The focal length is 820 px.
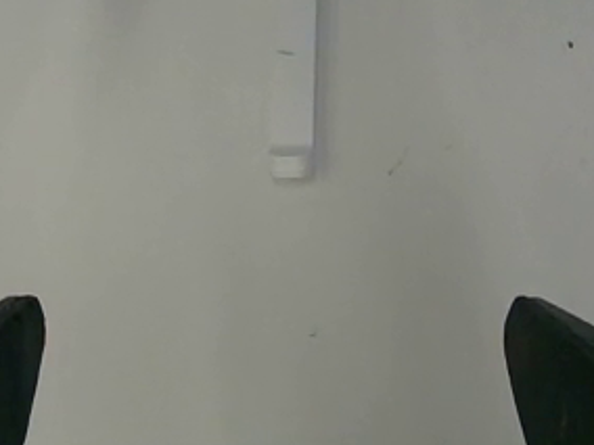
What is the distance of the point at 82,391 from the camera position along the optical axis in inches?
19.98

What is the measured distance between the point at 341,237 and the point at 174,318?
12.0 centimetres

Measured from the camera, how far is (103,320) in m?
0.525

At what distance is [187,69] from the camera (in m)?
0.598

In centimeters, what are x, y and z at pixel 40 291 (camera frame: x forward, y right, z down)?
(53.6, -16.9, 4.5)

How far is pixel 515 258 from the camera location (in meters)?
0.522

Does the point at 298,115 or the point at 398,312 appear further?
the point at 298,115

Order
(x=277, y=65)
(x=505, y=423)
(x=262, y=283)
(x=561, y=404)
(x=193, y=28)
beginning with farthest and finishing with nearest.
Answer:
(x=193, y=28)
(x=277, y=65)
(x=262, y=283)
(x=505, y=423)
(x=561, y=404)

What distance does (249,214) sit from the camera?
54.8 cm

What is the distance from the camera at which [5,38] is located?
0.623 metres

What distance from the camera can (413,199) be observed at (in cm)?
54.3

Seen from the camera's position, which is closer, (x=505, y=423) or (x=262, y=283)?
(x=505, y=423)

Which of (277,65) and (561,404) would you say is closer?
(561,404)

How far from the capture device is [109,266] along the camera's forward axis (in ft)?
1.771

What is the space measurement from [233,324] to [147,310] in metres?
0.057

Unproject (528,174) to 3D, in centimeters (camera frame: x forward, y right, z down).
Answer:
(54.4, 15.2, -3.2)

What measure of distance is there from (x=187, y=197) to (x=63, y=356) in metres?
0.131

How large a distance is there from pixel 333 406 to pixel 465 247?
0.132 m

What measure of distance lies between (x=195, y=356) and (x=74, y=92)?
0.730ft

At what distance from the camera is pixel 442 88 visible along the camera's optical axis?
1.885ft

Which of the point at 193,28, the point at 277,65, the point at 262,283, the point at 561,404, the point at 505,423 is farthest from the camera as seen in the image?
the point at 193,28

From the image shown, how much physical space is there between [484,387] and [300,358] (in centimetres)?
11.1

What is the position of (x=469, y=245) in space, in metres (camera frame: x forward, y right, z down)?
(0.527, 0.110, 0.015)
